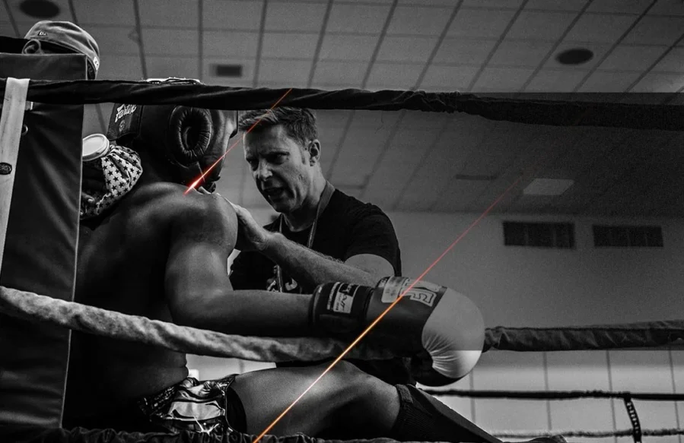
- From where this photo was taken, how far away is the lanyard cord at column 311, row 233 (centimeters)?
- The camera is 263.7 centimeters from the lanyard cord at column 311, row 233.
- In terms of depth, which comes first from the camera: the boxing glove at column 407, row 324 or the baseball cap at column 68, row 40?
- The boxing glove, by the look of it.
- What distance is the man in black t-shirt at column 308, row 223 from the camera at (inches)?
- Approximately 106.4 inches.
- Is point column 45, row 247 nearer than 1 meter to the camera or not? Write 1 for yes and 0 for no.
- 0
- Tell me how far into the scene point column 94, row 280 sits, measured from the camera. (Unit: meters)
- That's 2.013 meters.
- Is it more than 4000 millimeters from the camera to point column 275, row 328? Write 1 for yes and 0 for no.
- 0
